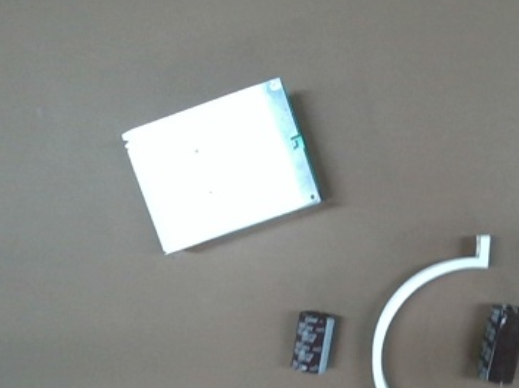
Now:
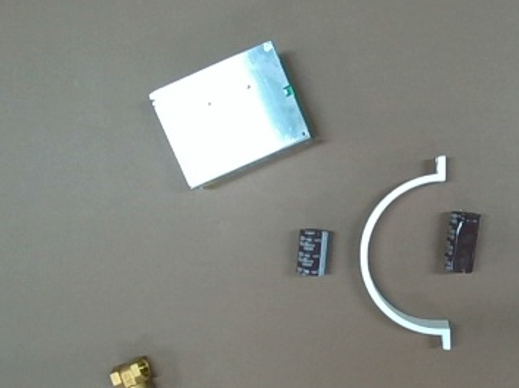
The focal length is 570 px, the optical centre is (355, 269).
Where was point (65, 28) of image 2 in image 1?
[30, 45]
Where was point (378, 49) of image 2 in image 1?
[414, 95]
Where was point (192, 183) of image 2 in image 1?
[168, 247]
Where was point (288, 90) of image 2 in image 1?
[296, 140]
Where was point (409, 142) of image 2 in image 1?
[445, 214]
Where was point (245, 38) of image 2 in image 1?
[249, 72]
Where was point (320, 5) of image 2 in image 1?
[345, 37]
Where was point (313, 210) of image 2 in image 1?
[317, 288]
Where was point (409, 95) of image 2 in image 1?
[449, 156]
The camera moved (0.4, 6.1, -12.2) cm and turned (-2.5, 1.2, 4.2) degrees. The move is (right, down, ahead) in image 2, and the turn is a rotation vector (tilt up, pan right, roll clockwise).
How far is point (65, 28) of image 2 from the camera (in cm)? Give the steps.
Same point in image 1: (30, 45)
Lens distortion: small
Corrected for the turn = (30, 45) rotated by (2.5, -1.2, -4.2) degrees = (-9, 39)
Disparity in x = -9 - 65 = -74 px
Pixels from centre = -9 - 355 = -364 px
Depth = (focal length × move right - pixels from centre × move ahead) / disparity = (570 × 0.4 - (-364) × (-12.2)) / (-74) = (228 - 4440.8) / (-74) = -4212.8 / (-74) = 56.9 cm
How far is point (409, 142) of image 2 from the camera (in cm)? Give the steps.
Same point in image 1: (445, 214)
Lens distortion: small
Corrected for the turn = (445, 214) rotated by (2.5, -1.2, -4.2) degrees = (428, 183)
Disparity in y = 183 - 142 = 41 px
Pixels from centre = 183 - 269 = -86 px
Depth = (focal length × move down - pixels from centre × move ahead) / disparity = (570 × 6.1 - (-86) × (-12.2)) / 41 = (3477 - 1049.2) / 41 = 2427.8 / 41 = 59.2 cm
